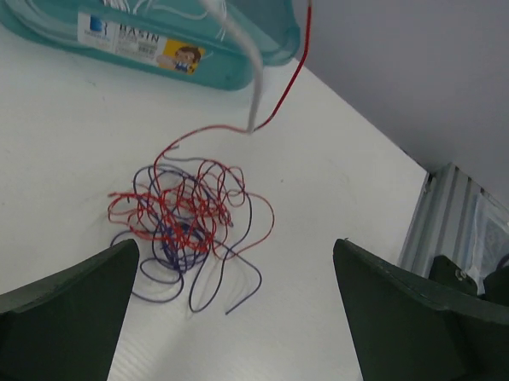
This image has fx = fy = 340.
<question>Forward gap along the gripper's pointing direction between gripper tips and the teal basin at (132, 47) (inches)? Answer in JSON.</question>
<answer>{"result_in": 10.7}</answer>
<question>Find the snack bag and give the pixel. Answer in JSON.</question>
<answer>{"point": null}</answer>
